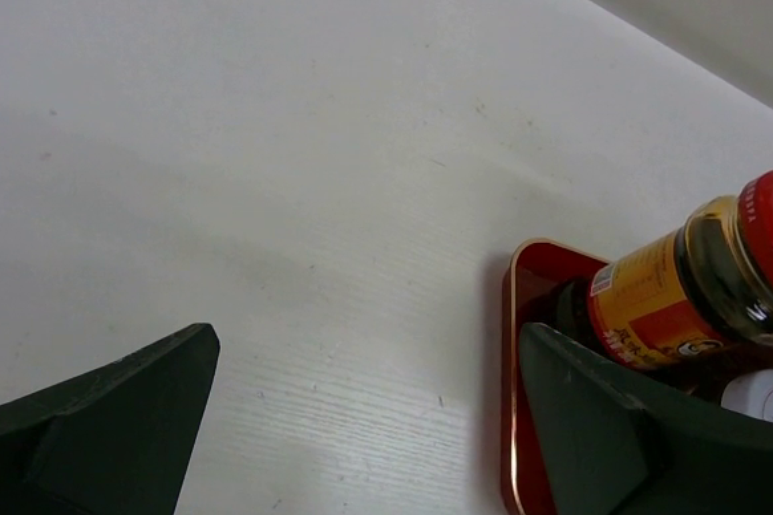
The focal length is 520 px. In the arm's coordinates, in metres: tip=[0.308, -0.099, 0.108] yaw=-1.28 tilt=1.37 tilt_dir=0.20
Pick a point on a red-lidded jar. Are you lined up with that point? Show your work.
Red-lidded jar: at (711, 278)
Spot straight below the gripper: (280, 407)
Gap right in the image ≈ 0.143 m
Gap up in the image ≈ 0.041 m
Image right, in the arm's axes = (cos(yaw), sin(yaw)) = (cos(-1.28), sin(-1.28)) = (0.287, -0.958)
Image up, in the arm's axes = (-sin(yaw), cos(yaw)) = (0.958, 0.287)
Move = gap right * image right + gap up * image up = 0.143 * (0.287, -0.958) + 0.041 * (0.958, 0.287) = (0.080, -0.125) m
Target = tip + move = (0.308, -0.099) + (0.080, -0.125) = (0.388, -0.224) m
Length of the move = sqrt(0.080^2 + (-0.125)^2) = 0.148 m
Lined up (within 0.02 m)? 0.148 >= 0.02, so no
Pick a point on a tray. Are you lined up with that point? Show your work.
Tray: at (510, 392)
Spot straight below the gripper: (280, 407)
Gap right in the image ≈ 0.112 m
Gap up in the image ≈ 0.015 m
Image right, in the arm's axes = (cos(yaw), sin(yaw)) = (cos(-1.28), sin(-1.28)) = (0.287, -0.958)
Image up, in the arm's axes = (-sin(yaw), cos(yaw)) = (0.958, 0.287)
Move = gap right * image right + gap up * image up = 0.112 * (0.287, -0.958) + 0.015 * (0.958, 0.287) = (0.047, -0.103) m
Target = tip + move = (0.308, -0.099) + (0.047, -0.103) = (0.355, -0.202) m
Length of the move = sqrt(0.047^2 + (-0.103)^2) = 0.113 m
Lined up (within 0.02 m)? 0.113 >= 0.02, so no
